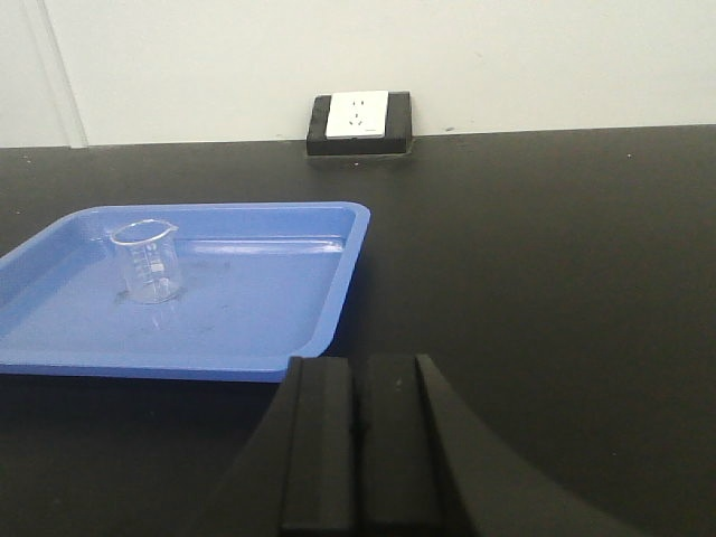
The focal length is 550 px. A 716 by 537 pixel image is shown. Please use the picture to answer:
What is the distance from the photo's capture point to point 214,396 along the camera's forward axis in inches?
14.02

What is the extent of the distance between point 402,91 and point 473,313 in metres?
0.511

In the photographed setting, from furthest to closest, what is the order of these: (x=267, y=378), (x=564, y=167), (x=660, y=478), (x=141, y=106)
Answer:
(x=141, y=106) > (x=564, y=167) > (x=267, y=378) > (x=660, y=478)

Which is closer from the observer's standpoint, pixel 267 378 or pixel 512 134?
pixel 267 378

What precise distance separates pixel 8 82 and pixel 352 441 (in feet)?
3.590

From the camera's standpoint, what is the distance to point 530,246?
503 millimetres

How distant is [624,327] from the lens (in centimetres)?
38.7

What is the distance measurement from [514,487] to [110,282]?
500mm

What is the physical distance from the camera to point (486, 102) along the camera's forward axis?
82.4cm

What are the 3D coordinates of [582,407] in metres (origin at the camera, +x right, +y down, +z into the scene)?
(0.131, 0.092, 0.323)

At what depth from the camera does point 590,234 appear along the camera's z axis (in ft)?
1.689

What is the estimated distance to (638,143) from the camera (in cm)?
72.8

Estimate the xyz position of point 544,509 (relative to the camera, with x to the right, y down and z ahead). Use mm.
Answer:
(23, 32, 68)

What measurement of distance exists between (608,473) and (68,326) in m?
0.400

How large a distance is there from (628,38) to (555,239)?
1.350 ft

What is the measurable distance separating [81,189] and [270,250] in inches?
14.57

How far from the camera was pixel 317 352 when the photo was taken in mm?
345

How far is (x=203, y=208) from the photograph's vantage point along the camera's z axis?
569mm

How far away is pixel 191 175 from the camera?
77.4 cm

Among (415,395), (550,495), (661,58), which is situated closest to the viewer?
(550,495)

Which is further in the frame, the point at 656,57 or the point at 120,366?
the point at 656,57

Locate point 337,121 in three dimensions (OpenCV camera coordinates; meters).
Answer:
(-0.029, -0.189, 0.812)

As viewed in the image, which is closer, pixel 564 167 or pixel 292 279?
pixel 292 279
